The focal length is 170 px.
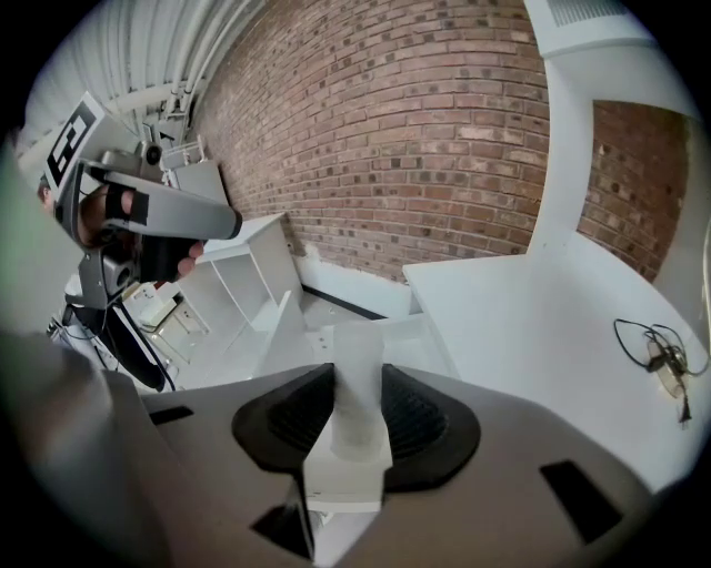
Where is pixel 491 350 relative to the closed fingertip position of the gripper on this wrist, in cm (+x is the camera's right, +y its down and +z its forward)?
(17.3, 3.0, 6.2)

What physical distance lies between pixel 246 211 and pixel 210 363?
5.240ft

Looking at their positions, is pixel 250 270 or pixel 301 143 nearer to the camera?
pixel 301 143

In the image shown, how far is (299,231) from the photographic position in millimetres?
1266

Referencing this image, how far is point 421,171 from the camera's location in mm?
593

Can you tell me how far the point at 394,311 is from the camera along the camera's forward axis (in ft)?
3.644

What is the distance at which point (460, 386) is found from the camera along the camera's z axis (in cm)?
6.9

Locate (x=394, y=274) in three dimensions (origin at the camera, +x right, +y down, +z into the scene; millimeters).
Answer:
(218, -54, 973)

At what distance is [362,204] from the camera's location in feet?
2.743

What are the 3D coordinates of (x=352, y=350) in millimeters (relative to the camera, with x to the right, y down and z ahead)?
(-4, 46, 111)

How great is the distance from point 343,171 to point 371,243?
1.385 ft

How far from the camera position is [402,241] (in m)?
0.827

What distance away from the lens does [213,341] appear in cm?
116.3

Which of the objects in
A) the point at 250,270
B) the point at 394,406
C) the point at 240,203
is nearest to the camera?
the point at 394,406

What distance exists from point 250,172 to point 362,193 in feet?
4.008

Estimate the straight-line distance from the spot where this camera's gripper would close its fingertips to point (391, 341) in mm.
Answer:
343

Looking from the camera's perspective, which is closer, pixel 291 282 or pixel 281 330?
pixel 281 330

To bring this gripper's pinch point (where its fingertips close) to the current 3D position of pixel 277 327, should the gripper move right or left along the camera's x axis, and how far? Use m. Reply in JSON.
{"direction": "left", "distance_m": 0.131}

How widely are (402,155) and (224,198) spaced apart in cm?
215.3

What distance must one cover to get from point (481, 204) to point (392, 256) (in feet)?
1.653

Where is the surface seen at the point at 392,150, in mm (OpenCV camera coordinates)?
(149, -572, 600)

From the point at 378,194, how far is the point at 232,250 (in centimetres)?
82.1

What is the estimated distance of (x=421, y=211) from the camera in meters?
0.689

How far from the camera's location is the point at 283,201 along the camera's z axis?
1.174 metres

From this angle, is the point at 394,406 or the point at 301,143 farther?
the point at 301,143

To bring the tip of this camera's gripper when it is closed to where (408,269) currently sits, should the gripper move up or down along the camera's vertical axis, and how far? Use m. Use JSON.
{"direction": "up", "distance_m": 0.083}

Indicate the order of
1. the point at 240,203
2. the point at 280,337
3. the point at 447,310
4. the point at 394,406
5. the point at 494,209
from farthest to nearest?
the point at 240,203
the point at 494,209
the point at 280,337
the point at 447,310
the point at 394,406
